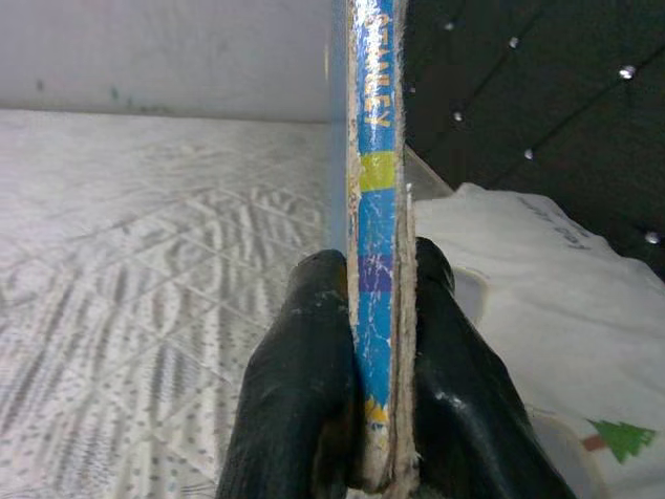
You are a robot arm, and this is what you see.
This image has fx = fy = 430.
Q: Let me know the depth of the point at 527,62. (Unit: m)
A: Close to 0.784m.
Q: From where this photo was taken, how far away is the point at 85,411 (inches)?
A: Estimated at 18.0in.
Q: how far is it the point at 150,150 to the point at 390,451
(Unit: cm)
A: My estimate is 110.4cm.
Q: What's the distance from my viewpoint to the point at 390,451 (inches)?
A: Approximately 2.4in.
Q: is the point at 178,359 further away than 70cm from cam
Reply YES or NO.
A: NO
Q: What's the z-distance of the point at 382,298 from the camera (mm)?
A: Estimated at 61mm.
